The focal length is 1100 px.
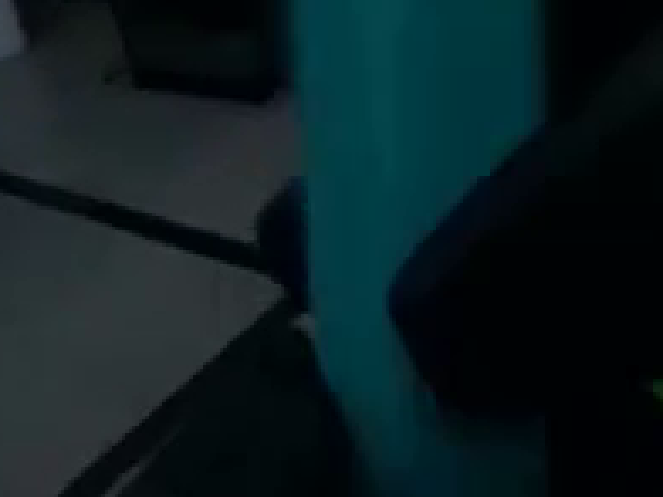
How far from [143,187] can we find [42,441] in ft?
2.824

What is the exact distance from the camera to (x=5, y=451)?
1.952m

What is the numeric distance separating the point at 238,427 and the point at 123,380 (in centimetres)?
201.4

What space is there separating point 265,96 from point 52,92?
74.9 cm

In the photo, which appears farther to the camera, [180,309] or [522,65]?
[180,309]

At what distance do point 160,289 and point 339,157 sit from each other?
223.0 cm

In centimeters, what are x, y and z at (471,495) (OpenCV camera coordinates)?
(1.1, 1.9, 8.4)

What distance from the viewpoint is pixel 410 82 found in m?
0.079

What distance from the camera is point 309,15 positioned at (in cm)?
8.5

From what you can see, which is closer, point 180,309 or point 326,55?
point 326,55

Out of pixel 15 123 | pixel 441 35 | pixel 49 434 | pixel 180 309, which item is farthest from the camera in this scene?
pixel 15 123

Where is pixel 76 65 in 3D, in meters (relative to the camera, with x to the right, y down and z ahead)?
(-0.798, -0.571, 3.402)

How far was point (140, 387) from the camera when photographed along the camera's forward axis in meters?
2.023

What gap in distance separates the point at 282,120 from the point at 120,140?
0.447 metres

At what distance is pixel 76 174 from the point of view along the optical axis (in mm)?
2816

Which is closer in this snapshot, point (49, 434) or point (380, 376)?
point (380, 376)

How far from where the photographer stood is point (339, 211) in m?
0.085

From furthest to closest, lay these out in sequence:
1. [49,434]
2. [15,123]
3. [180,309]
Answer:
[15,123] → [180,309] → [49,434]

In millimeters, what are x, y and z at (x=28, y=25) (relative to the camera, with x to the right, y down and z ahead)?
(-1050, -774, 3765)

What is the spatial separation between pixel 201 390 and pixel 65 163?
111.3 centimetres

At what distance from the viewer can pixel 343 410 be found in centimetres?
8.9

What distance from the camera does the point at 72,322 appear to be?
7.365ft

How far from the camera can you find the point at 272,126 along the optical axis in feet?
9.148
